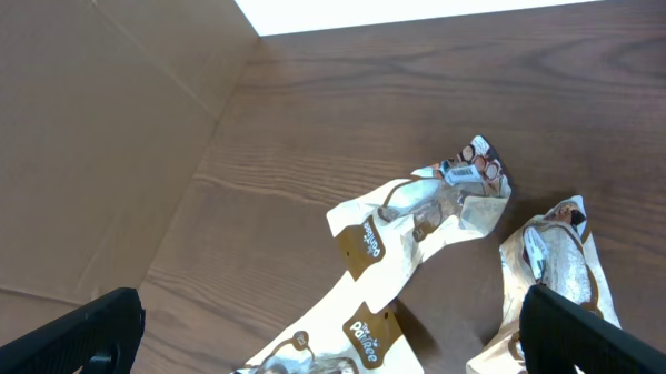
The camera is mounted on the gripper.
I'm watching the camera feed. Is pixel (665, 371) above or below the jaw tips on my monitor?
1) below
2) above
1
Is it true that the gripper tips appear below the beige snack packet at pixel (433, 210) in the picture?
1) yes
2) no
1
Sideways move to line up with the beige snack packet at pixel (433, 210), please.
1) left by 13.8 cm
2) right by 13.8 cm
2
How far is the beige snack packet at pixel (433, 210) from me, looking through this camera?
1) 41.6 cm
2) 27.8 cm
1
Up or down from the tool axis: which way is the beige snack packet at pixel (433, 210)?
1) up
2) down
2
